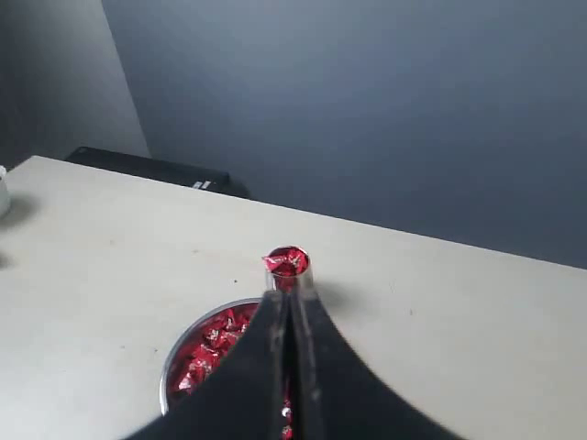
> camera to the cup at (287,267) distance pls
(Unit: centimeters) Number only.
65.2
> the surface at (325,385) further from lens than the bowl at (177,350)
no
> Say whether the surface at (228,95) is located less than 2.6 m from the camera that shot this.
yes
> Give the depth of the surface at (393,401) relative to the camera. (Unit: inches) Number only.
2.7
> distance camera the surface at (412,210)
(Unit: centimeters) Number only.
117.5
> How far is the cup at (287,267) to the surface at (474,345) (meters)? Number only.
0.281
